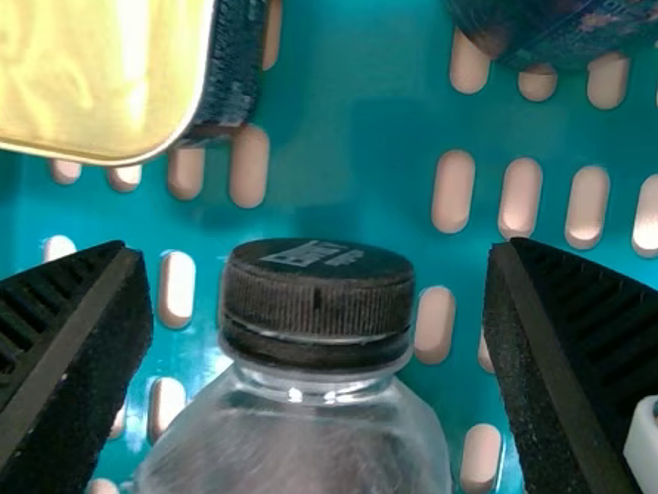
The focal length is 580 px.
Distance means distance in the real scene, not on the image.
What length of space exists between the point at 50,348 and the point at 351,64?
4.00 inches

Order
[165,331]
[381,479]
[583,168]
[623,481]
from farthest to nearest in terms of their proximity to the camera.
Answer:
[165,331]
[583,168]
[381,479]
[623,481]

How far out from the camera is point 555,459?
0.08 m

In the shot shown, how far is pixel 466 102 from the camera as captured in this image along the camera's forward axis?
0.15 m

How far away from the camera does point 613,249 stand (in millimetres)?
153

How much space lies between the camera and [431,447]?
12.4 cm

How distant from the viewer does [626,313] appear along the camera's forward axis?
93 millimetres

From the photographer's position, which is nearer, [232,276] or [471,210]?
[232,276]

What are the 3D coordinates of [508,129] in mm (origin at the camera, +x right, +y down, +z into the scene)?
(48, -32, 150)

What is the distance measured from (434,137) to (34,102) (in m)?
0.10

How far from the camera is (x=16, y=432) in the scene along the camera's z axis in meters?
0.07

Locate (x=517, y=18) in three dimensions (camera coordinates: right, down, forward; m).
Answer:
(0.035, -0.043, 0.103)

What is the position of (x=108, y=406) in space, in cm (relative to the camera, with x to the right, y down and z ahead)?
(-3.9, 2.8, 10.5)

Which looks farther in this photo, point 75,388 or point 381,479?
point 381,479

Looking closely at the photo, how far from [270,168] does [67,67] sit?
6.2 centimetres

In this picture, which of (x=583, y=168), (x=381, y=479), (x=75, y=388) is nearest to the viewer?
(x=75, y=388)

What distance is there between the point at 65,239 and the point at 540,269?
13.2 cm

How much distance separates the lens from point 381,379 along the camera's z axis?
117 mm

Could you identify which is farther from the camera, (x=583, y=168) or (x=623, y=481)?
(x=583, y=168)

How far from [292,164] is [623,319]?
95mm

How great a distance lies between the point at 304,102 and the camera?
155 mm

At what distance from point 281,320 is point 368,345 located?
17 mm

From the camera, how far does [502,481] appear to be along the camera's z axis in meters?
0.17
